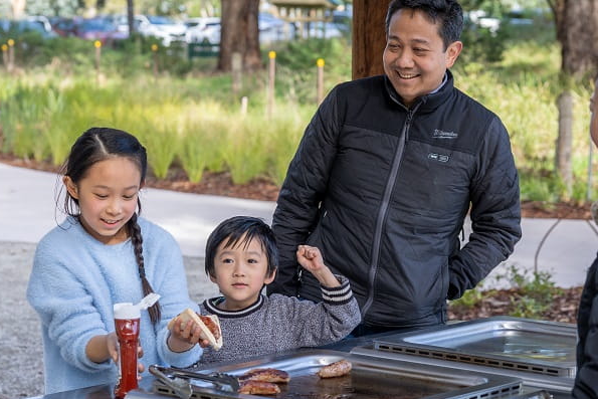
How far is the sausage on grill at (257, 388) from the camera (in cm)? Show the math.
Opposite edges: (240, 386), (281, 391)
Actual size ≈ 7.6 cm
Size in the image = √((281 − 240)² + (391 − 386)²) = 41 px
Focal length ≈ 1300 px
Distance = focal length × actual size / size in the image = 1300 × 7.6 / 41 = 241.0 cm
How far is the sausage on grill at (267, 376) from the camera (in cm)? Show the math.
Opposite edges: (238, 377), (288, 382)
Actual size ≈ 9.8 cm
Size in the image = √((288 − 238)² + (382 − 377)²) = 50 px
Distance = focal length × actual size / size in the image = 1300 × 9.8 / 50 = 254.8 cm
